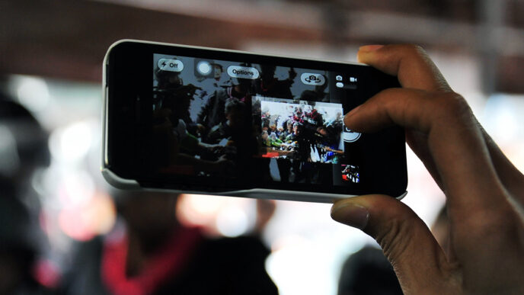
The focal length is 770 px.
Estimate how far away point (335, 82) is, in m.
0.33
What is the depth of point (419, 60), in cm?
32.2
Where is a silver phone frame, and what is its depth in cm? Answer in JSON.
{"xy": [249, 192], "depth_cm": 30.7}
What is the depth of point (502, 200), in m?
0.27
